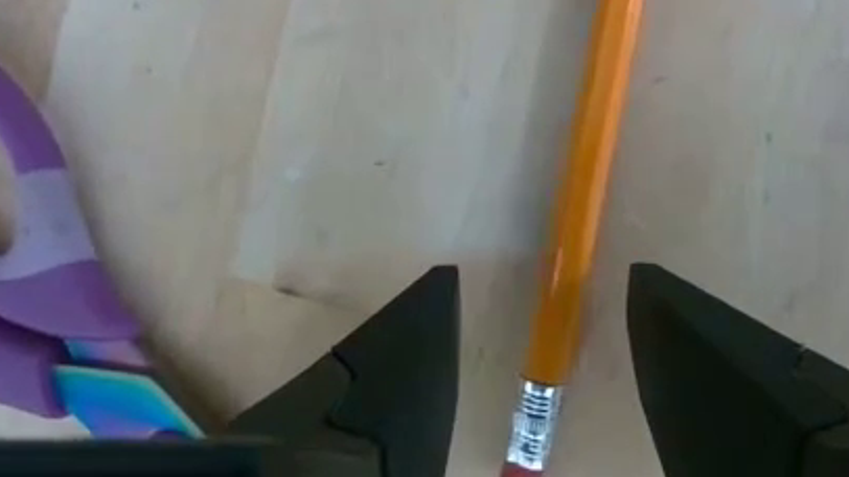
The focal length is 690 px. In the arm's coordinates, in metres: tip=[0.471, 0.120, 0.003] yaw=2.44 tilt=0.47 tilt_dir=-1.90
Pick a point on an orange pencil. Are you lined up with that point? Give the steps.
Orange pencil: pixel (548, 365)
Spot straight below the gripper: (562, 303)
Error right in the image: about -0.002 m
Error up in the image: about -0.011 m
Image right, in the arm's axes = (cos(yaw), sin(yaw)) = (cos(2.44), sin(2.44)) = (-0.764, 0.645)
Image up, in the arm's axes = (-sin(yaw), cos(yaw)) = (-0.645, -0.764)
Move = error right * image right + error up * image up = -0.002 * (-0.764, 0.645) + (-0.011) * (-0.645, -0.764) = (0.009, 0.007) m
Goal = tip + move = (0.471, 0.120) + (0.009, 0.007) = (0.480, 0.127) m
Length of the move = sqrt(0.009^2 + 0.007^2) = 0.011 m
Lined up (within 0.02 m)? 0.011 < 0.02, so yes
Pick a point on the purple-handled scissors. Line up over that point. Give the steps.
Purple-handled scissors: pixel (9, 327)
Spot straight below the gripper: (562, 303)
Error right in the image: about -0.098 m
Error up in the image: about -0.005 m
Image right, in the arm's axes = (cos(yaw), sin(yaw)) = (cos(2.44), sin(2.44)) = (-0.764, 0.645)
Image up, in the arm's axes = (-sin(yaw), cos(yaw)) = (-0.645, -0.764)
Move = error right * image right + error up * image up = -0.098 * (-0.764, 0.645) + (-0.005) * (-0.645, -0.764) = (0.078, -0.059) m
Goal = tip + move = (0.471, 0.120) + (0.078, -0.059) = (0.549, 0.061) m
Length of the move = sqrt(0.078^2 + (-0.059)^2) = 0.098 m
Lined up to begin with (within 0.02 m)? 0.098 >= 0.02, so no
